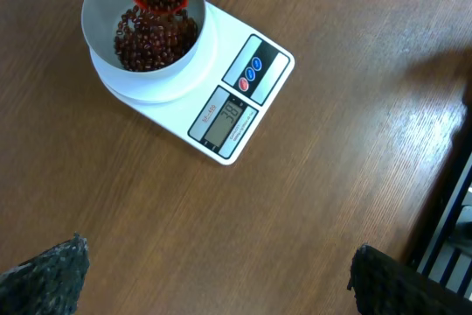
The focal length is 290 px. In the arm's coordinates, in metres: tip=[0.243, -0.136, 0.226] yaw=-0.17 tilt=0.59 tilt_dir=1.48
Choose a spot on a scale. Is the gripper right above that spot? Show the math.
Scale: at (205, 96)
Going straight down, the gripper lands at: (233, 213)
Offset right in the picture ≈ -0.032 m
Offset up in the picture ≈ 0.132 m
Picture right, in the arm's axes = (cos(yaw), sin(yaw)) = (cos(-0.17), sin(-0.17)) = (0.986, -0.169)
Picture up, in the arm's axes = (-sin(yaw), cos(yaw)) = (0.169, 0.986)
Move = offset right · picture right + offset up · picture up = -0.032 · (0.986, -0.169) + 0.132 · (0.169, 0.986) = (-0.009, 0.136) m
Target = tip + move = (0.243, -0.136) + (-0.009, 0.136) = (0.234, 0.000) m
Distance to move = √((-0.009)² + 0.136²) = 0.136 m
Lined up (within 0.02 m)? 0.136 ≥ 0.02, so no
